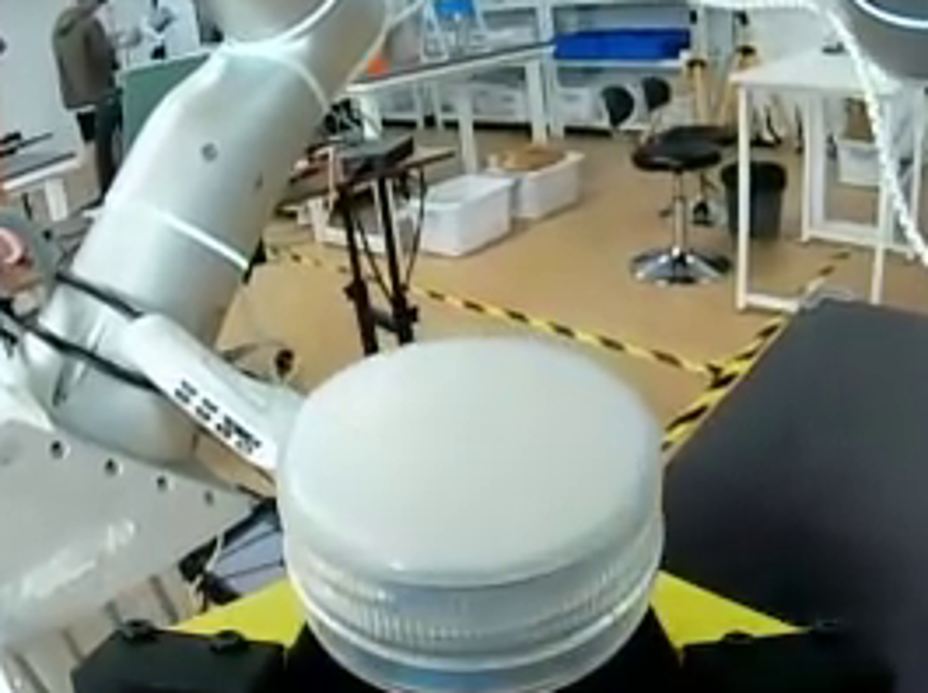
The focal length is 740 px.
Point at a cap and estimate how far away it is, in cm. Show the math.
Pixel: (467, 481)
Edge pixels: (285, 523), (660, 523)
Span in pixels = 660 − 285 = 375 px
Physical span ≈ 4.0 cm
Depth = focal length × physical span ÷ span in pixels = 740 × 4.0 ÷ 375 = 7.9 cm
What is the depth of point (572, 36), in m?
4.290
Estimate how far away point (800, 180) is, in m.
2.926
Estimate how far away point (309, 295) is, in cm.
272.6
